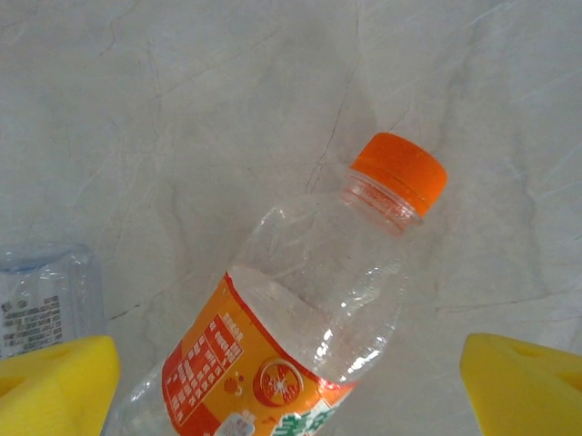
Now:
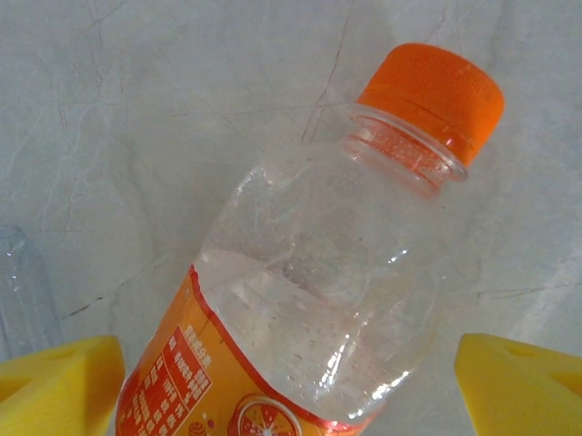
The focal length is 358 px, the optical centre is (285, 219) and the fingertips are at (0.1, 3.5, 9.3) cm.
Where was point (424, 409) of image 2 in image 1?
[396, 402]
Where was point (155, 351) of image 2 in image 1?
[196, 333]
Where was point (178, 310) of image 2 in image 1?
[216, 303]
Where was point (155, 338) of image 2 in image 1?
[194, 325]
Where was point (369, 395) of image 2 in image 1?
[350, 365]
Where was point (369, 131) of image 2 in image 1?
[358, 187]
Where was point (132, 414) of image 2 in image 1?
[178, 377]
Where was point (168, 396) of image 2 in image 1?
[209, 362]
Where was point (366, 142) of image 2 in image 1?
[356, 194]
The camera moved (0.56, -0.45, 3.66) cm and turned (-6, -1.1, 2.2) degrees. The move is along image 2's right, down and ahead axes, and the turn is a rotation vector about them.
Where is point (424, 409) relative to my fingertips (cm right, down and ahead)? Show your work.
Match in image 1: (396, 402)
Lens distortion: small
Corrected for the turn = (396, 402) rotated by (6, 1.1, -2.2) degrees = (404, 354)
Parallax in y = 354 - 409 = -55 px
Pixels from centre = 354 - 219 = 135 px
Depth = (focal length × move down - pixels from centre × move ahead) / parallax = (358 × (-0.45) - 135 × 3.66) / (-55) = (-161.1 - 494.1) / (-55) = -655.2 / (-55) = 11.9 cm
Right of the camera = (x - centre x) × depth / focal length = (424 - 285) × 11.9 / 358 = 4.6 cm
Down from the camera = (y - centre y) × depth / focal length = (409 - 219) × 11.9 / 358 = 6.3 cm
From the fingertips = (right, down, depth) - fingertips = (4.6, 6.3, 11.9) - (0.1, 3.5, 9.3) = (4.5, 2.8, 2.6) cm
Would the fingertips close on that exact spot? no
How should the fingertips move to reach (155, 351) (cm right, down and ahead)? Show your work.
Match in image 1: (196, 333)
Lens distortion: small
Corrected for the turn = (196, 333) rotated by (6, 1.1, -2.2) degrees = (209, 296)
Parallax in y = 296 - 351 = -55 px
Pixels from centre = 296 - 219 = 77 px
Depth = (focal length × move down - pixels from centre × move ahead) / parallax = (358 × (-0.45) - 77 × 3.66) / (-55) = (-161.1 - 281.82) / (-55) = -442.92 / (-55) = 8.1 cm
Right of the camera = (x - centre x) × depth / focal length = (155 - 285) × 8.1 / 358 = -2.9 cm
Down from the camera = (y - centre y) × depth / focal length = (351 - 219) × 8.1 / 358 = 3.0 cm
From the fingertips = (right, down, depth) - fingertips = (-2.9, 3.0, 8.1) - (0.1, 3.5, 9.3) = (-3.0, -0.5, -1.2) cm
Would the fingertips close on that exact spot? maybe
